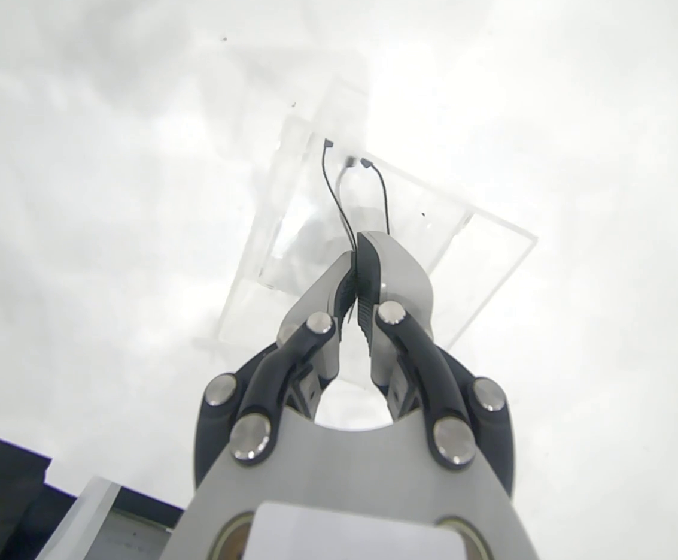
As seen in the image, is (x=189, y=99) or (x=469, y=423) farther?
(x=189, y=99)

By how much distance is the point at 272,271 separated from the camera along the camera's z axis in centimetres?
14.5

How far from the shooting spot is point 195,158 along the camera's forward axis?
0.117m

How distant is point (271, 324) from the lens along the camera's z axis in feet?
0.538

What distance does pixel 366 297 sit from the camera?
10.6 centimetres

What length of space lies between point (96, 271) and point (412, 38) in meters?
0.189

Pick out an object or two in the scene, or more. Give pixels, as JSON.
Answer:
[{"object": "clear acrylic fixture", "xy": [462, 253]}, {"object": "thin black zip tie", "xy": [335, 202]}]

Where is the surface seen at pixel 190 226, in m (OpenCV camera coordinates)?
(-0.073, -0.028, 0.135)

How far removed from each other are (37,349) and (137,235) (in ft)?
0.373

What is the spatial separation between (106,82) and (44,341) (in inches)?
6.29

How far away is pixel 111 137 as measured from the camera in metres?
0.115

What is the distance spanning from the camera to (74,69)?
10.2 centimetres

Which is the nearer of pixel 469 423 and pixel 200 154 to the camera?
pixel 469 423

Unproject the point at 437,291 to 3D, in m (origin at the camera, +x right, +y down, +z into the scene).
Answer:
(0.056, 0.006, 0.148)

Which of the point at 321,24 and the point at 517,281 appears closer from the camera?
the point at 321,24

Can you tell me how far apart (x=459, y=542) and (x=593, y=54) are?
160 mm

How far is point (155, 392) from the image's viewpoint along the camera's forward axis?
7.78 inches

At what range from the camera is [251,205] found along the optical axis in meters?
0.127
